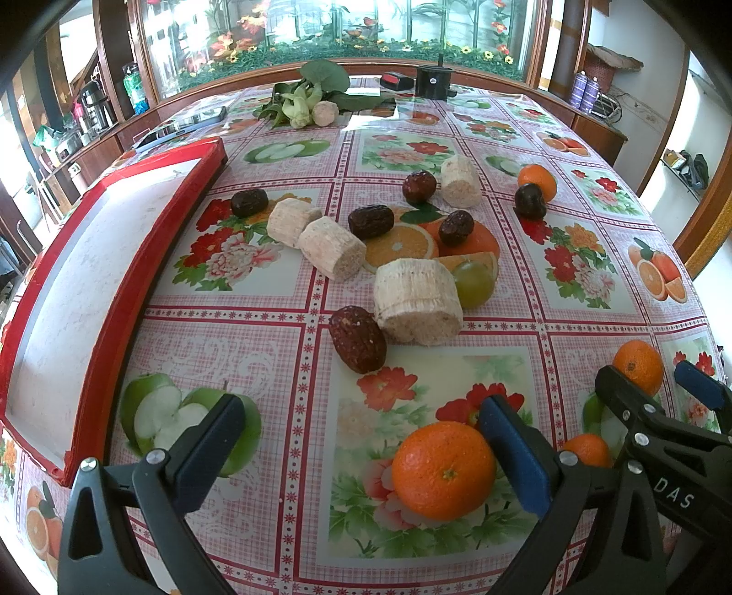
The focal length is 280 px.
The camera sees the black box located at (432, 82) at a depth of 32.4 cm.
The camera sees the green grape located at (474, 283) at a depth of 12.3 cm.
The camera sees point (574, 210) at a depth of 19.0 cm.
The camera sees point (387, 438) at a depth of 10.4 cm.
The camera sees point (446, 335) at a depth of 11.4 cm.
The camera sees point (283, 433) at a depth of 10.4 cm.
